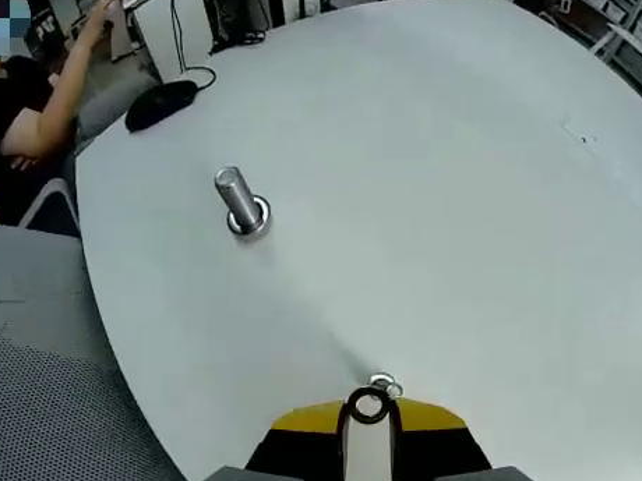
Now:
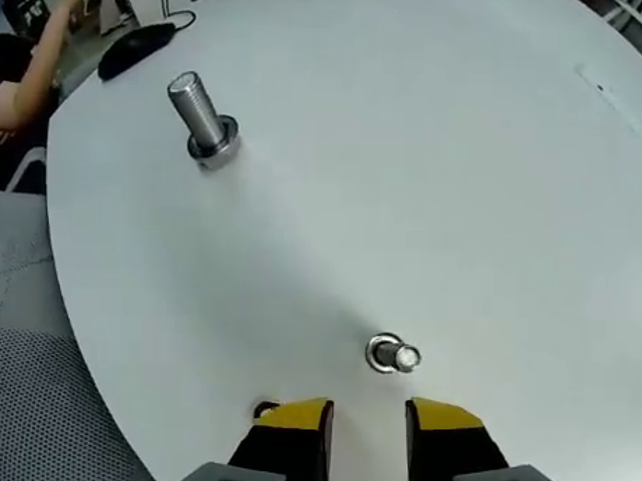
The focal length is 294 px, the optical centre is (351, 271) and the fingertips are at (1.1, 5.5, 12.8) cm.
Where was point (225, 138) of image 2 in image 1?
[260, 218]
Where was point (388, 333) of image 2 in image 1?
[384, 373]
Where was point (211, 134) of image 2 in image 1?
[249, 216]
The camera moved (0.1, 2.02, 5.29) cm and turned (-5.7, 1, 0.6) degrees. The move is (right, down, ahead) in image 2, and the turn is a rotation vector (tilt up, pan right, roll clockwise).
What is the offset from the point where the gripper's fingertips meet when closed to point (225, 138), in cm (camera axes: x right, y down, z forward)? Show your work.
In image 1: (260, 218)
Lens distortion: too large to triangulate
Depth ≈ 15.8 cm
Right of the camera ≈ -7.9 cm
Down from the camera ≈ -8.3 cm
Offset = (right, down, depth) - fingertips = (-7.9, -8.3, 15.8) - (1.1, 5.5, 12.8) = (-9.0, -13.8, 3.0) cm
Between the fingers? no
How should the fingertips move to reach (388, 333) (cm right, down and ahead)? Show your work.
In image 1: (384, 373)
Lens distortion: small
Corrected for the turn = (384, 373) rotated by (5.7, -1, -0.6) degrees = (379, 341)
Shift in x = 379 - 388 = -9 px, too small to triangulate
Depth ≈ 16.1 cm
Right of the camera = (x - centre x) · depth / focal length = (388 - 351) · 16.1 / 294 = 2.0 cm
Down from the camera = (y - centre y) · depth / focal length = (333 - 271) · 16.1 / 294 = 3.4 cm
Offset = (right, down, depth) - fingertips = (2.0, 3.4, 16.1) - (1.1, 5.5, 12.8) = (0.9, -2.1, 3.3) cm
Between the fingers? no
